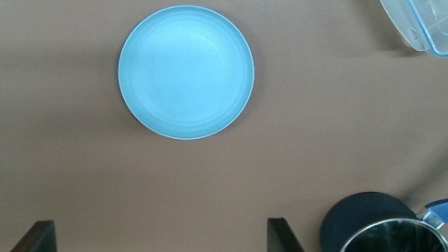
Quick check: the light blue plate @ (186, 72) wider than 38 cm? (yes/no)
No
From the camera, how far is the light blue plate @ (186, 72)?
That's 54.2 cm.
